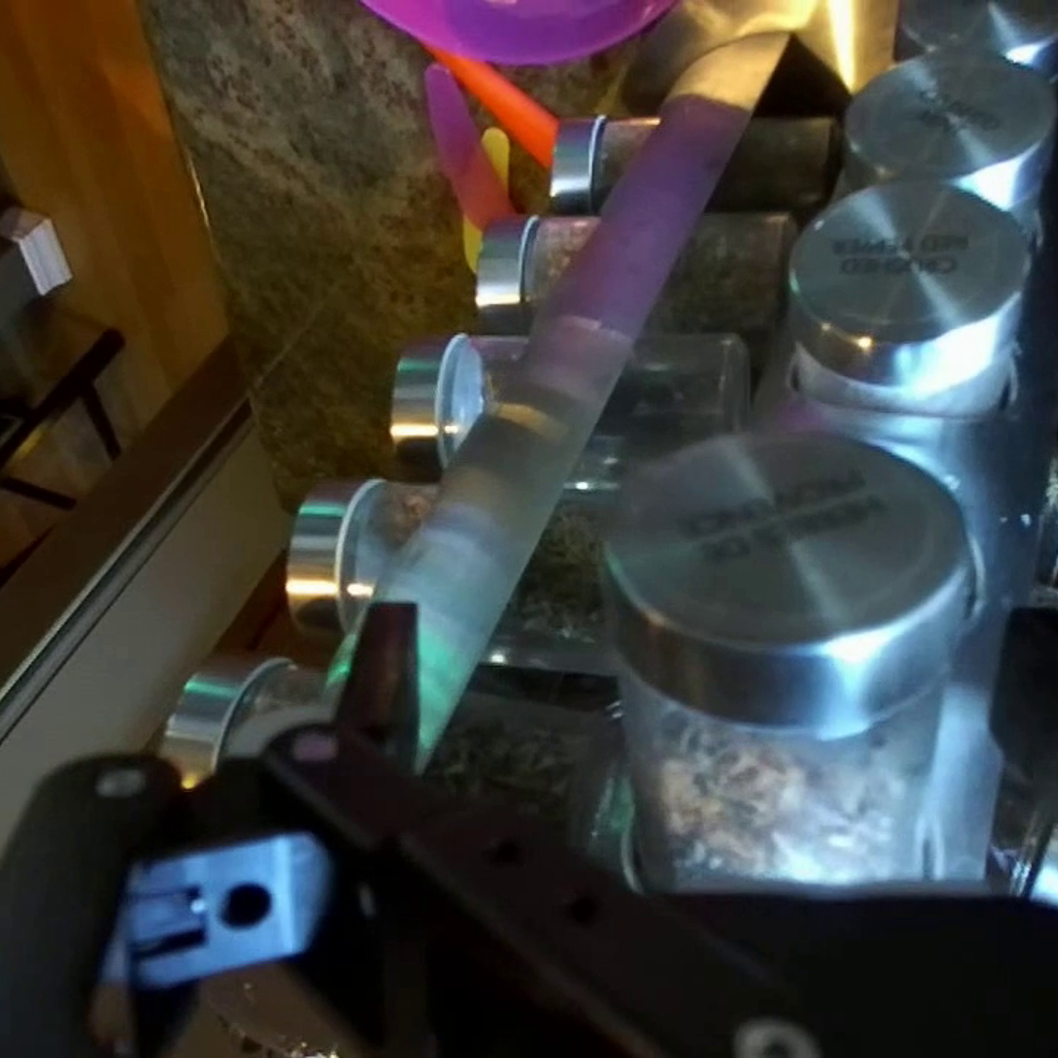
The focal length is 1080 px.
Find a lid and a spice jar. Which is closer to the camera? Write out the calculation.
Lid: at (952, 115), depth ≈ 23.5 cm
Spice jar: at (789, 575), depth ≈ 13.7 cm
Comparison: 13.7 < 23.5
Closer to the camera: spice jar
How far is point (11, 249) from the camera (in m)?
2.04
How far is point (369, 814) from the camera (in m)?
0.10
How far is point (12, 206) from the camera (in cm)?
206.3
